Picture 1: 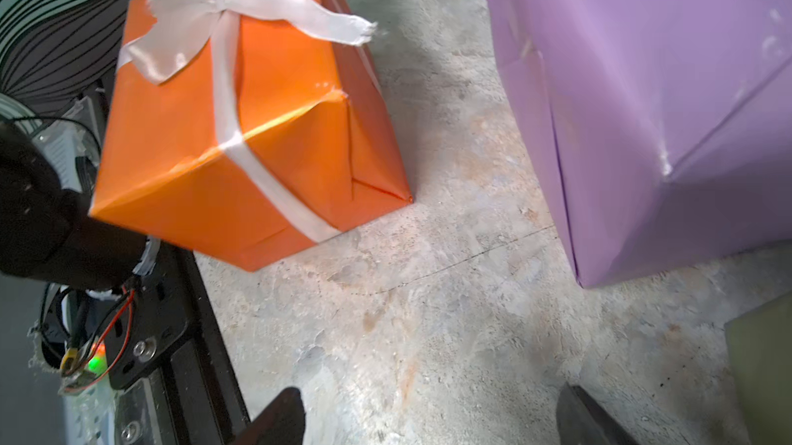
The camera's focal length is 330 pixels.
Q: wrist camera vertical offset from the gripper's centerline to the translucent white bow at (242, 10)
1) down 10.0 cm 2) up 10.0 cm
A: 2
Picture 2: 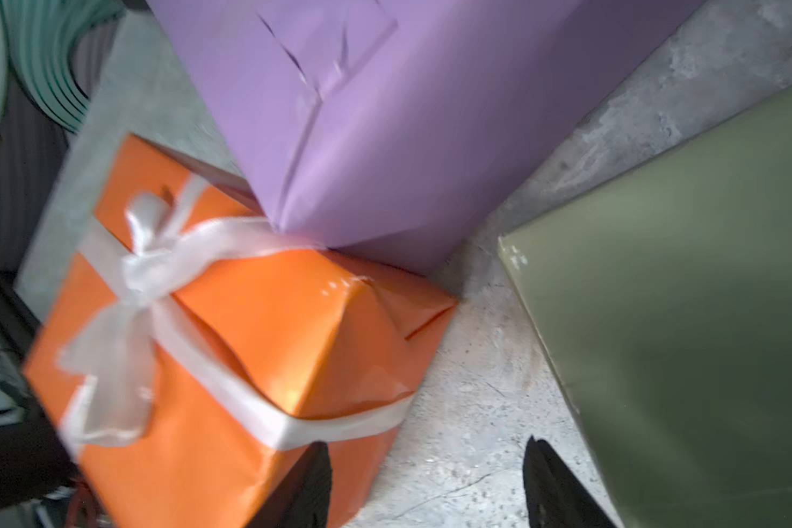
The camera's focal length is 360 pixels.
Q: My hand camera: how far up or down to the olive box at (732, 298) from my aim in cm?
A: Up 2.0 cm
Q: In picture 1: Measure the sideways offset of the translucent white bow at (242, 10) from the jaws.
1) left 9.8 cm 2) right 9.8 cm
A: 1
